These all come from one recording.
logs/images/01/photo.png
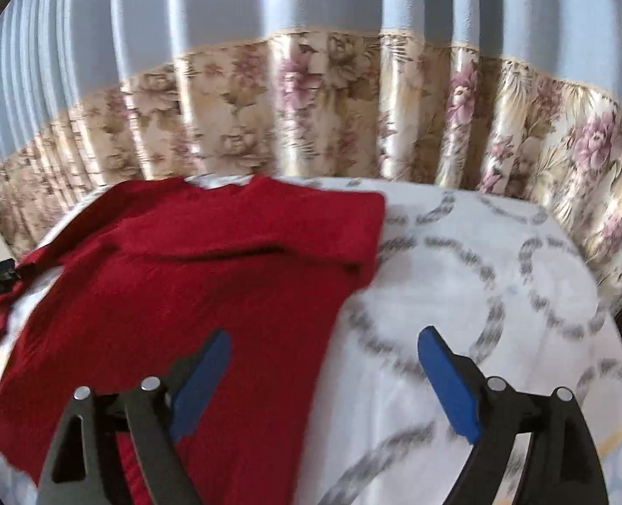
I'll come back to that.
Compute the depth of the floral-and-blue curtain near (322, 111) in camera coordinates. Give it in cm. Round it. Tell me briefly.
I'd estimate 44 centimetres.
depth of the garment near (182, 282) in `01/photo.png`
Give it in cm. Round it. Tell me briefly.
Close to 24 centimetres.
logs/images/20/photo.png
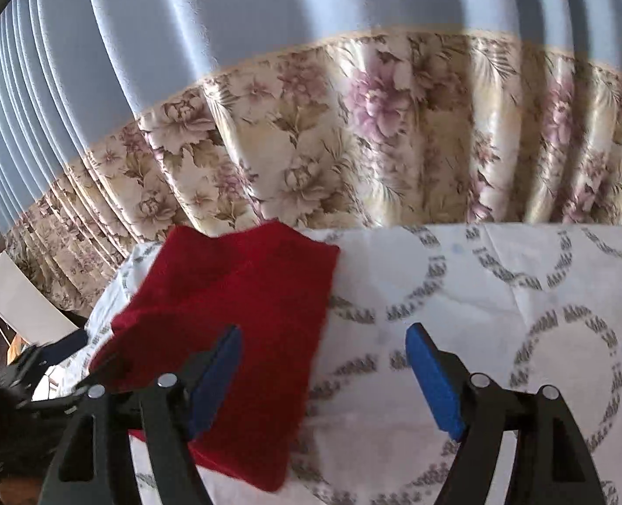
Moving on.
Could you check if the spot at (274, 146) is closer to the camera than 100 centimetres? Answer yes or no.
Yes
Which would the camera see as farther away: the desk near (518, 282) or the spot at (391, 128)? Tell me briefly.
The spot at (391, 128) is farther.
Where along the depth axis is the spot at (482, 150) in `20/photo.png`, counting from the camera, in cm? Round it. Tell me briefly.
Approximately 33 centimetres.
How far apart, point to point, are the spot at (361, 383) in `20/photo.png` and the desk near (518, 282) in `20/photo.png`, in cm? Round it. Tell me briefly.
~21 centimetres
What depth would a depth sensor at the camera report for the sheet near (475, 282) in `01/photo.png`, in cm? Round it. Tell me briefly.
The camera is 24 centimetres from the sheet near (475, 282) in `01/photo.png`.
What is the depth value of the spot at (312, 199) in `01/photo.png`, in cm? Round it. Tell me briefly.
I'd say 34 centimetres.
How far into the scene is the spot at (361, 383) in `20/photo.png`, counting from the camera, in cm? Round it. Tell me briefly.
Looks like 22 centimetres.
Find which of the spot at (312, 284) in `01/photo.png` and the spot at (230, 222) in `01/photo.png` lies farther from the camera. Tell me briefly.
The spot at (230, 222) in `01/photo.png` is more distant.
